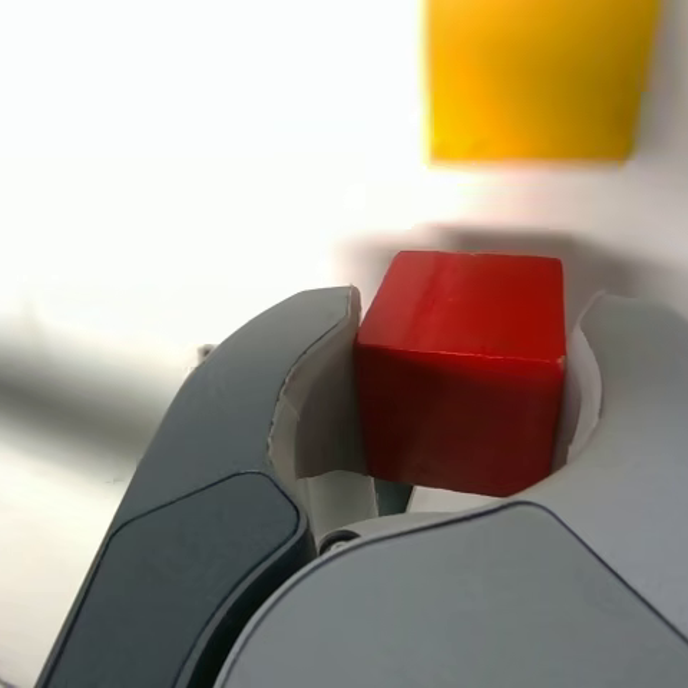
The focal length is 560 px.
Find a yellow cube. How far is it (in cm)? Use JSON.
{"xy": [538, 80], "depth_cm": 10.2}
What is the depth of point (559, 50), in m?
0.098
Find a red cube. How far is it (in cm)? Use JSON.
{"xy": [459, 416], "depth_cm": 10.9}
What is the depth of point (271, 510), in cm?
7.0
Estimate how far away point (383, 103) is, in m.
0.151
